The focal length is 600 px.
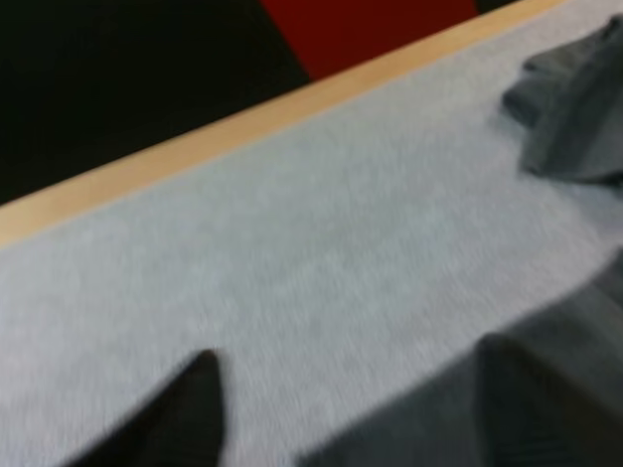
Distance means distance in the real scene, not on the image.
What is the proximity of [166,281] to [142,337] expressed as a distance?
0.041 m

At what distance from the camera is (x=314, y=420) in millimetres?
350

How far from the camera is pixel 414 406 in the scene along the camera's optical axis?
350 mm

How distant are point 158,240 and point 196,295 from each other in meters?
0.054

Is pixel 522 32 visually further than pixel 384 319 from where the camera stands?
Yes

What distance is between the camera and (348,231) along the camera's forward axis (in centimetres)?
42.3

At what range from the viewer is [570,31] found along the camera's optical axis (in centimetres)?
52.3

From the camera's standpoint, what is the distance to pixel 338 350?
0.374 metres

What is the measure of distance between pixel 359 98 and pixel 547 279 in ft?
0.682

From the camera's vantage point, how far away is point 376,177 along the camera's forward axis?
0.448 m

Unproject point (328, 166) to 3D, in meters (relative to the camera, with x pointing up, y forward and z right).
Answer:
(0.051, 0.456, 0.013)

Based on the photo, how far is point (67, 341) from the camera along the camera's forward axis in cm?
39.0

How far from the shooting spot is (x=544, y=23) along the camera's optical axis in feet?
1.738

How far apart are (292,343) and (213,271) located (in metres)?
0.077

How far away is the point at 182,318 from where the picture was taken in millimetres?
394

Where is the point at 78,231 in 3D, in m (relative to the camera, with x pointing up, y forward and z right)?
(0.002, 0.437, -0.165)

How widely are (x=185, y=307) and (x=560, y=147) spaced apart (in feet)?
0.932

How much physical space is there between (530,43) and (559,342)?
27.5cm

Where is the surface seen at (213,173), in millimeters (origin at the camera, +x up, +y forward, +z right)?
(45, 459, -74)

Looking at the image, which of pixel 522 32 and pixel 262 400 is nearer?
pixel 262 400
